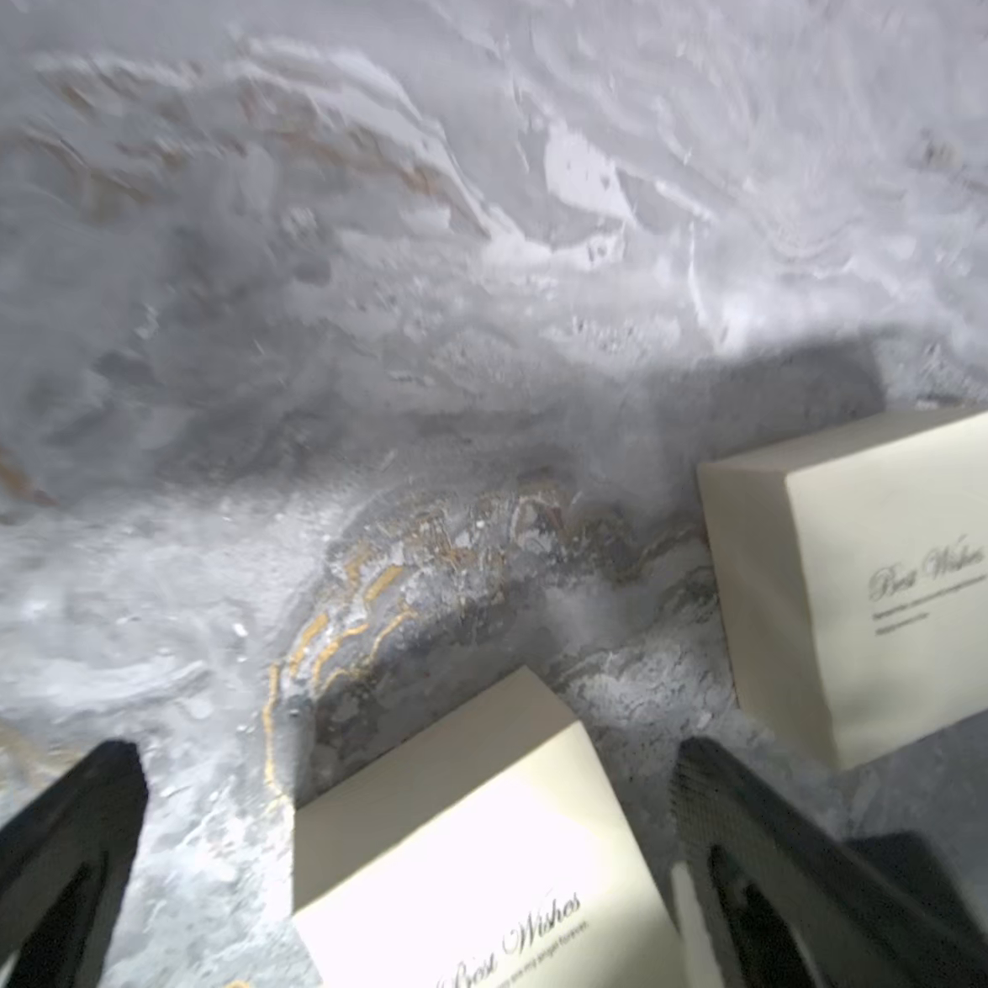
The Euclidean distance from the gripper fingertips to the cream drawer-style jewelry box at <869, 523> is 14 cm.
